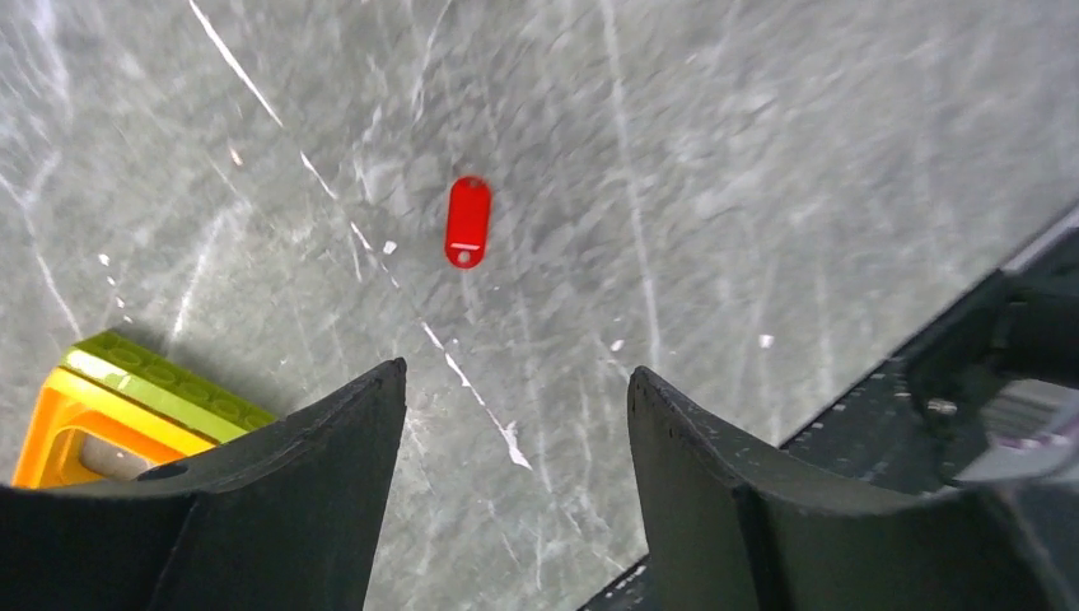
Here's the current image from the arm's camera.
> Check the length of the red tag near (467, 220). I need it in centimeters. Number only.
5.0
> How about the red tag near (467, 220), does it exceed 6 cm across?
no
